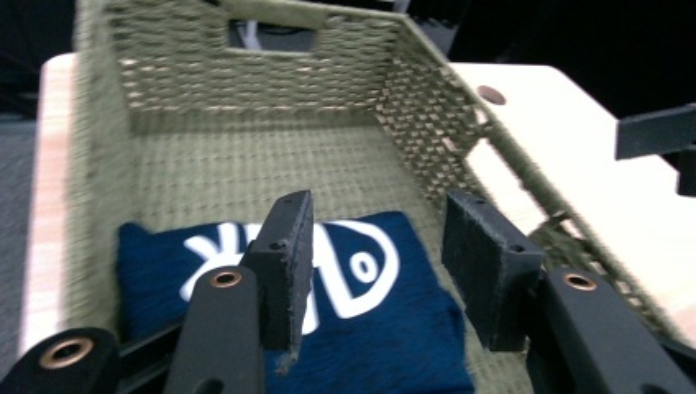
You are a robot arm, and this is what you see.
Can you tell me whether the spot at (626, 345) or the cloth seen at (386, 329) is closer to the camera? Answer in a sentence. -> Comparing the spot at (626, 345) and the cloth seen at (386, 329), the smaller distance from the camera belongs to the spot at (626, 345).
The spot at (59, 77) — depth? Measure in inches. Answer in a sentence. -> The spot at (59, 77) lies at roughly 13 in from the camera.
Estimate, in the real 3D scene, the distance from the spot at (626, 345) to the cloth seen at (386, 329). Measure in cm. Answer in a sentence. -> A string stretched from the spot at (626, 345) to the cloth seen at (386, 329) would measure 17 cm.
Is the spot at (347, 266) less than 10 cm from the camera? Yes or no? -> no
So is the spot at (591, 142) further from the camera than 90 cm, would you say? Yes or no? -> no
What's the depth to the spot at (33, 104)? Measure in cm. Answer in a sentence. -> From the lens, the spot at (33, 104) is about 106 cm away.
